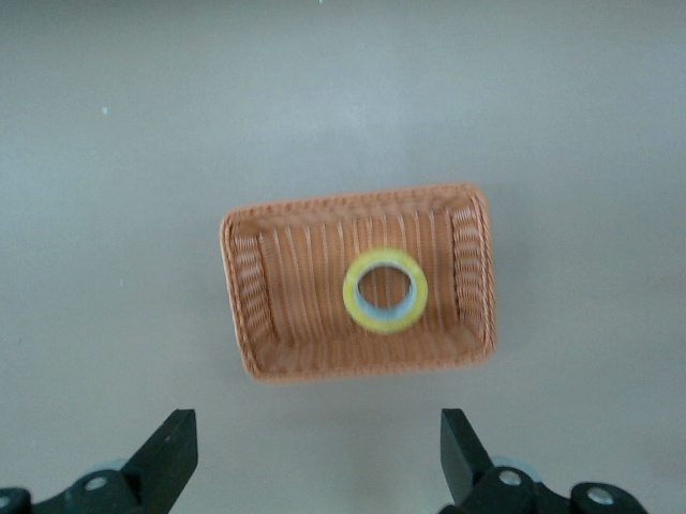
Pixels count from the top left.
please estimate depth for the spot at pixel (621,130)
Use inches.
21.8 inches.
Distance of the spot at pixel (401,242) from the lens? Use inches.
23.1 inches.
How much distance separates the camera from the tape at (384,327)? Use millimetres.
561 millimetres.
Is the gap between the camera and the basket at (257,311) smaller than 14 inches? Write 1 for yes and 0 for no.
0
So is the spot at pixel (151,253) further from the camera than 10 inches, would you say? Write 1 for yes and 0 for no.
1
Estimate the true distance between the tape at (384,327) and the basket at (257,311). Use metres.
0.177 metres.
